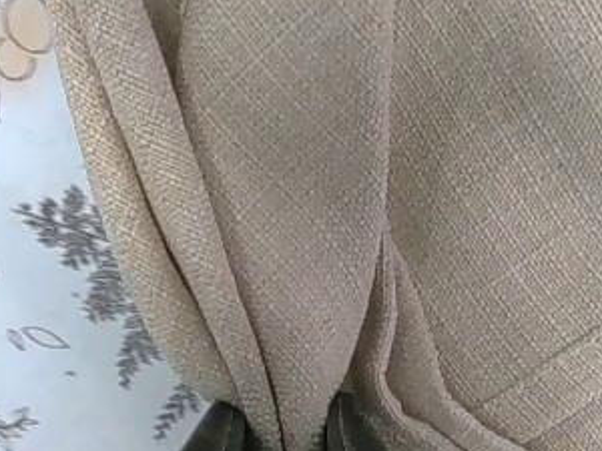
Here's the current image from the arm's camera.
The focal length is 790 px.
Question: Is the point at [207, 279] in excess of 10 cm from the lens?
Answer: yes

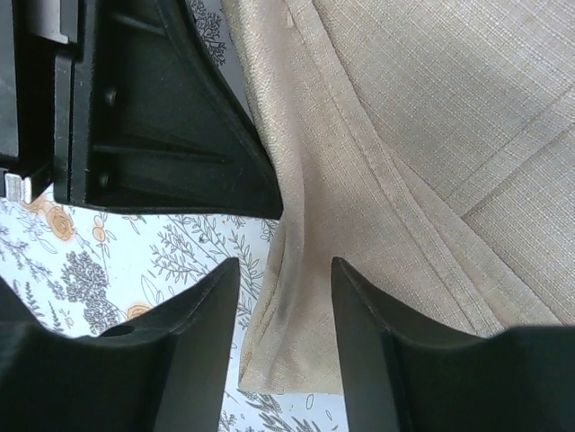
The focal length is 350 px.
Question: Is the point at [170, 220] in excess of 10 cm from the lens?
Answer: yes

